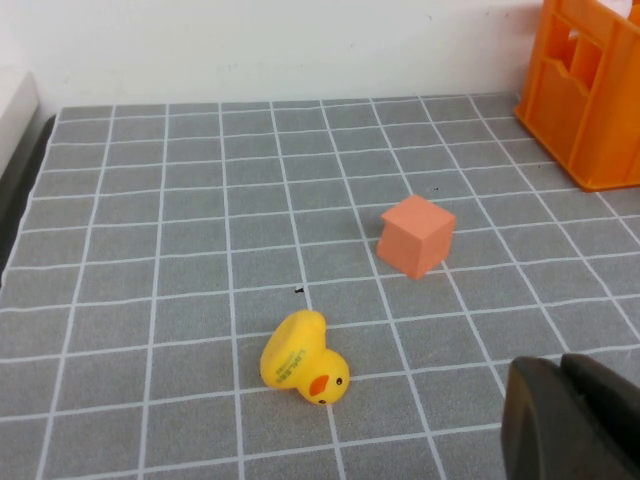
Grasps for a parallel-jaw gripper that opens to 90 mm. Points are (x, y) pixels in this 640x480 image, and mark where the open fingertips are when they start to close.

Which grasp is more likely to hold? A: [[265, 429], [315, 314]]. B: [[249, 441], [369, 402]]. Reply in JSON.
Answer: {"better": "A", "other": "slips"}

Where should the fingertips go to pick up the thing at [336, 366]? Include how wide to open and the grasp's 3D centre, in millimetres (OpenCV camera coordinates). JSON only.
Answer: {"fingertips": [[241, 368], [366, 369]], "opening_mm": 72, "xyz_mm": [-7, 70, 350]}

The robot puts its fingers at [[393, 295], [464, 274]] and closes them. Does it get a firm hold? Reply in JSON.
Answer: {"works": false, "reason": "slips"}

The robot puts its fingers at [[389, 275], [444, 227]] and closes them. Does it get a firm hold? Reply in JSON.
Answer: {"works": true}

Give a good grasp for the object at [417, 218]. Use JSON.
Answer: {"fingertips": [[377, 229], [449, 269]]}

